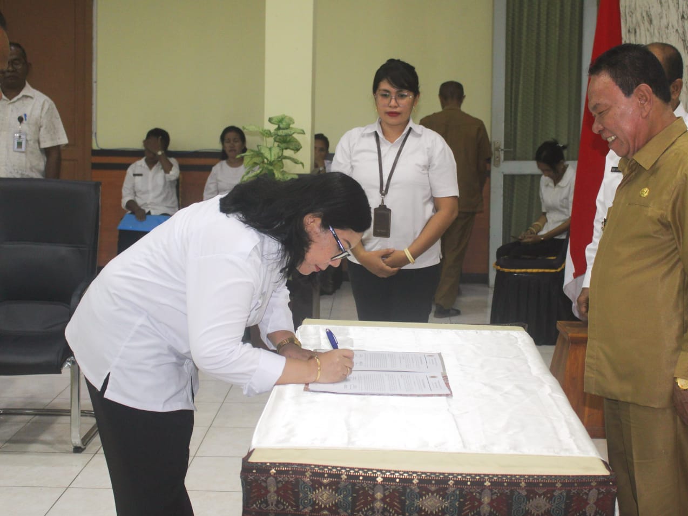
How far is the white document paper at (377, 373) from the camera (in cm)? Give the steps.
Opposite edges: (304, 386), (451, 390)
True size ≈ 35.0 cm
Apparent size = √((451 - 304)² + (390 - 386)²) = 147 px
Focal length ≈ 760 px
Depth = focal length × true size / apparent size = 760 × 35.0 / 147 = 181.0 cm
